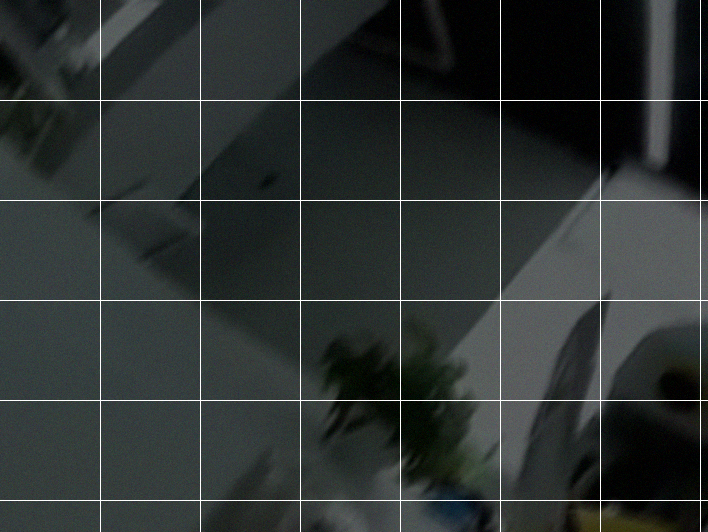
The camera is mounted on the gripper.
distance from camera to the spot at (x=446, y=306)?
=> The spot at (x=446, y=306) sits 9.2 feet from the camera.
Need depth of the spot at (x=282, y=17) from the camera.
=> Looking through the camera, the spot at (x=282, y=17) is about 9.5 feet away.
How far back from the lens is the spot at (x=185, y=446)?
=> From the viewpoint of this photo, the spot at (x=185, y=446) is 2.0 feet away.
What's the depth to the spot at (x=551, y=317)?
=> Relative to the camera, the spot at (x=551, y=317) sits at a depth of 8.6 feet.
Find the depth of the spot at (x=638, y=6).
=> The range from the camera to the spot at (x=638, y=6) is 7.0 feet.
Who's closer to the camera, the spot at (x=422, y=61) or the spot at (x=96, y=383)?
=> In this photo, of the spot at (x=422, y=61) and the spot at (x=96, y=383), the one closer to the camera is the spot at (x=96, y=383).
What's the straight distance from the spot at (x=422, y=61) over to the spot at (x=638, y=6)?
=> The vector from the spot at (x=422, y=61) to the spot at (x=638, y=6) has a length of 5.8 feet.
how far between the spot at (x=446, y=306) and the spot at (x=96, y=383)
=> Measured point to point, the spot at (x=446, y=306) and the spot at (x=96, y=383) are 7.8 feet apart.
